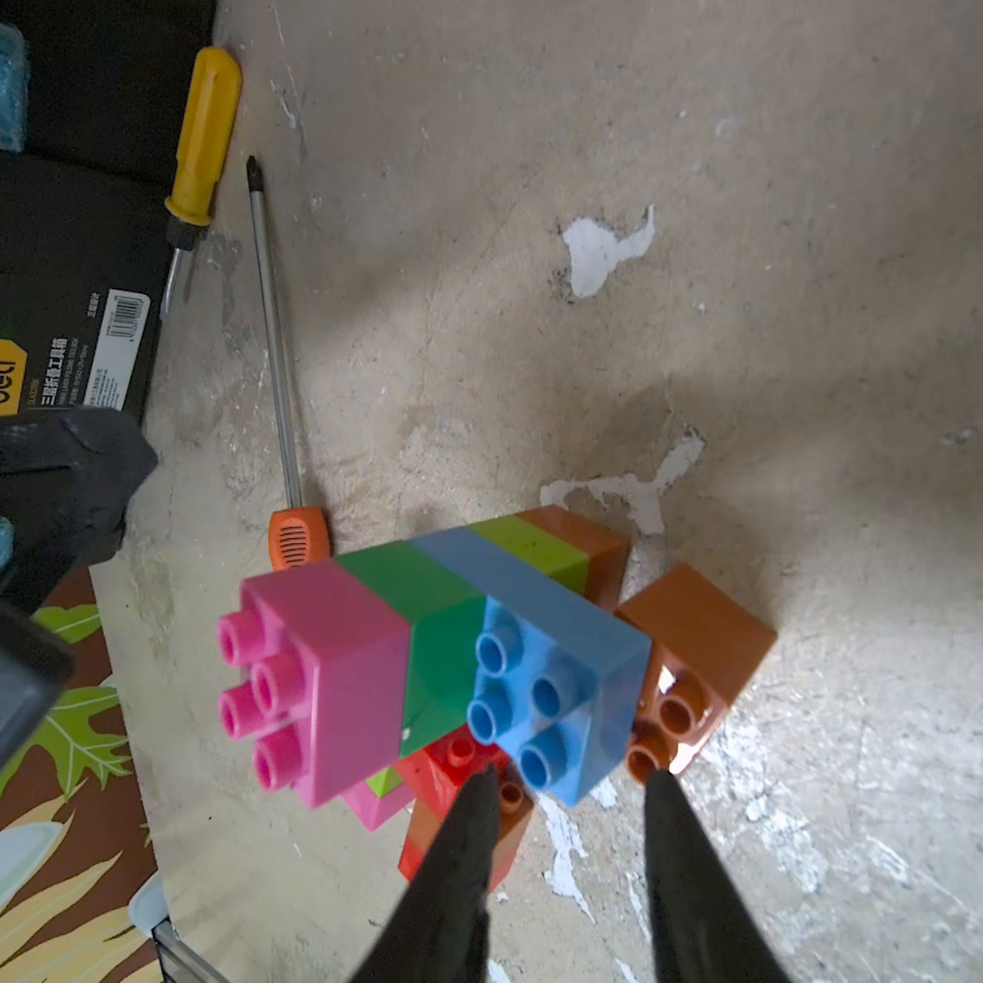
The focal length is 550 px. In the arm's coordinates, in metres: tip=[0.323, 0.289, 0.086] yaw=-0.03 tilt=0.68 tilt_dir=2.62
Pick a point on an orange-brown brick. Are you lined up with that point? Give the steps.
Orange-brown brick: pixel (712, 640)
Where the gripper would land if lowered straight down: (637, 733)
Error right in the image ≈ 0.005 m
Error up in the image ≈ 0.011 m
Image right, in the arm's axes = (cos(yaw), sin(yaw)) = (cos(-0.03), sin(-0.03)) = (1.000, -0.030)
Image up, in the arm's axes = (-sin(yaw), cos(yaw)) = (0.030, 1.000)
Move = error right × image right + error up × image up = 0.005 × (1.000, -0.030) + 0.011 × (0.030, 1.000) = (0.005, 0.011) m
Target = tip + move = (0.323, 0.289) + (0.005, 0.011) = (0.328, 0.300) m
Length of the move = √(0.005² + 0.011²) = 0.012 m
Lined up (within 0.02 m)? 0.012 < 0.02, so yes
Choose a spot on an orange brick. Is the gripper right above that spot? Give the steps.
Orange brick: pixel (564, 523)
Where the gripper would land if lowered straight down: (637, 733)
Error right in the image ≈ -0.047 m
Error up in the image ≈ 0.029 m
Image right, in the arm's axes = (cos(yaw), sin(yaw)) = (cos(-0.03), sin(-0.03)) = (1.000, -0.030)
Image up, in the arm's axes = (-sin(yaw), cos(yaw)) = (0.030, 1.000)
Move = error right × image right + error up × image up = -0.047 × (1.000, -0.030) + 0.029 × (0.030, 1.000) = (-0.046, 0.030) m
Target = tip + move = (0.323, 0.289) + (-0.046, 0.030) = (0.277, 0.319) m
Length of the move = √((-0.046)² + 0.030²) = 0.055 m
Lined up (within 0.02 m)? 0.055 ≥ 0.02, so no
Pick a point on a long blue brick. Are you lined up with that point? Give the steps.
Long blue brick: pixel (564, 660)
Where the gripper would land if lowered straight down: (637, 733)
Error right in the image ≈ -0.011 m
Error up in the image ≈ 0.017 m
Image right, in the arm's axes = (cos(yaw), sin(yaw)) = (cos(-0.03), sin(-0.03)) = (1.000, -0.030)
Image up, in the arm's axes = (-sin(yaw), cos(yaw)) = (0.030, 1.000)
Move = error right × image right + error up × image up = -0.011 × (1.000, -0.030) + 0.017 × (0.030, 1.000) = (-0.010, 0.017) m
Target = tip + move = (0.323, 0.289) + (-0.010, 0.017) = (0.313, 0.306) m
Length of the move = √((-0.010)² + 0.017²) = 0.01972 m
Lined up (within 0.02 m)? 0.01972 < 0.02, so yes
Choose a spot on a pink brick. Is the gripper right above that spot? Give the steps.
Pink brick: pixel (314, 632)
Where the gripper would land if lowered straight down: (637, 733)
Error right in the image ≈ -0.044 m
Error up in the image ≈ 0.025 m
Image right, in the arm's axes = (cos(yaw), sin(yaw)) = (cos(-0.03), sin(-0.03)) = (1.000, -0.030)
Image up, in the arm's axes = (-sin(yaw), cos(yaw)) = (0.030, 1.000)
Move = error right × image right + error up × image up = -0.044 × (1.000, -0.030) + 0.025 × (0.030, 1.000) = (-0.043, 0.026) m
Target = tip + move = (0.323, 0.289) + (-0.043, 0.026) = (0.280, 0.315) m
Length of the move = √((-0.043)² + 0.026²) = 0.050 m
Lined up (within 0.02 m)? 0.050 ≥ 0.02, so no
